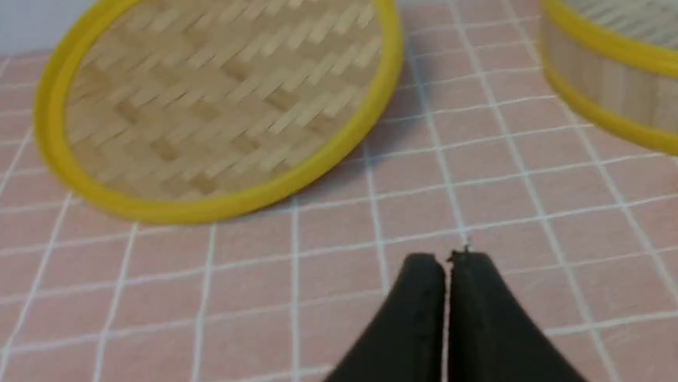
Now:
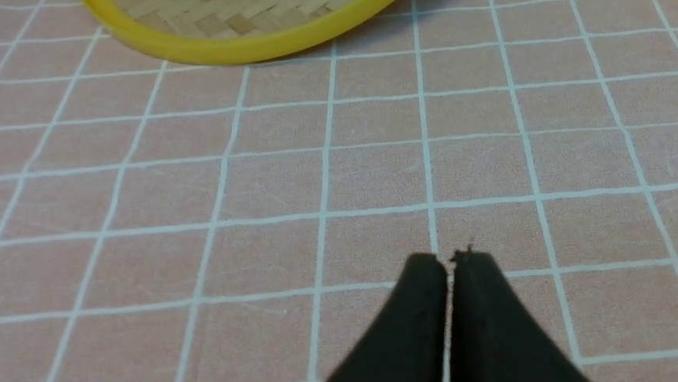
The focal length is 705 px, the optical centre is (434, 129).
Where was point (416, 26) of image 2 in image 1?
[370, 171]
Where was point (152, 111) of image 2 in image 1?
[126, 276]
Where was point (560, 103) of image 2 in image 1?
[506, 242]
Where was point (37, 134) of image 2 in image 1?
[17, 307]
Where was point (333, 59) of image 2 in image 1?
[295, 211]
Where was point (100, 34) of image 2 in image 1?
[70, 199]
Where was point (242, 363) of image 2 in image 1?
out of view
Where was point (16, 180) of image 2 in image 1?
[0, 356]
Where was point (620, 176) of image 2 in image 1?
[567, 315]
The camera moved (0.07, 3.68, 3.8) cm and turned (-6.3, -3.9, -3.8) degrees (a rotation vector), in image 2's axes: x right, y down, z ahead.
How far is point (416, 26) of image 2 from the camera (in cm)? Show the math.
Same point in image 1: (370, 171)
Lens distortion: small
With the camera's turn undone = (370, 171) rotated by (6.3, 3.9, 3.8) degrees = (418, 91)
Shift in y = 91 − 26 = 65 px
Pixels from centre = 91 − 129 = -38 px
Depth = (focal length × move down − pixels from centre × move ahead) ÷ shift = (705 × 3.68 − (-38) × 3.8) ÷ 65 = (2594.4 − (-144.4)) ÷ 65 = 2738.8 ÷ 65 = 42.1 cm
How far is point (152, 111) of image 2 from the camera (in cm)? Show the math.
Same point in image 1: (126, 276)
Lens distortion: small
With the camera's turn undone = (126, 276) rotated by (6.3, 3.9, 3.8) degrees = (180, 176)
Shift in y = 176 − 111 = 65 px
Pixels from centre = 176 − 129 = 47 px
Depth = (focal length × move down − pixels from centre × move ahead) ÷ shift = (705 × 3.68 − 47 × 3.8) ÷ 65 = (2594.4 − 178.6) ÷ 65 = 2415.8 ÷ 65 = 37.2 cm
